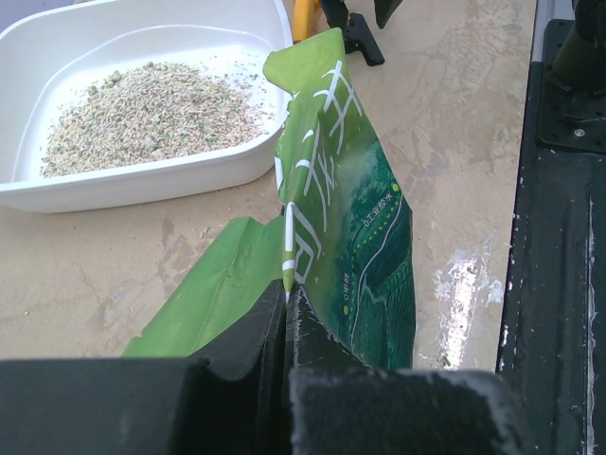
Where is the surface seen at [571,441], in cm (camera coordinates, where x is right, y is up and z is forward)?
(18.8, -15.1, 26.2)

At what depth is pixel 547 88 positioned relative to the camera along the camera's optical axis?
40.5 cm

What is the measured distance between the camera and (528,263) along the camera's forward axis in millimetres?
326

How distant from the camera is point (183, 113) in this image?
0.427 m

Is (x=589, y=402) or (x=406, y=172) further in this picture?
(x=406, y=172)

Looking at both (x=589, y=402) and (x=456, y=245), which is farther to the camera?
(x=456, y=245)

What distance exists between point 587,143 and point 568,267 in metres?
0.138

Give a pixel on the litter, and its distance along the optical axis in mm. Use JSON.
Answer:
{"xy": [151, 114], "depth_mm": 430}

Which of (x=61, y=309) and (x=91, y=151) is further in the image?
(x=91, y=151)

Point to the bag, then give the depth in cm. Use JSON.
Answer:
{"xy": [345, 227], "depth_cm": 19.6}

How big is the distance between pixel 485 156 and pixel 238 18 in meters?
0.349

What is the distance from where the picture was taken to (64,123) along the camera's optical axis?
463 millimetres

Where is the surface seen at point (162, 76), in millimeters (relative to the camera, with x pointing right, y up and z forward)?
(-188, 197, 470)

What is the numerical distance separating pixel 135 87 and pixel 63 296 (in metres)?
0.262

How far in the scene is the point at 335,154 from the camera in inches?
7.47

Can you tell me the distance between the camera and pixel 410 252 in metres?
0.252

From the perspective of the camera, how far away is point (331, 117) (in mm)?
181

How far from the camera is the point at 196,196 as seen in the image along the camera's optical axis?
0.398 m

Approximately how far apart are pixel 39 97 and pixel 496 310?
58.7 cm
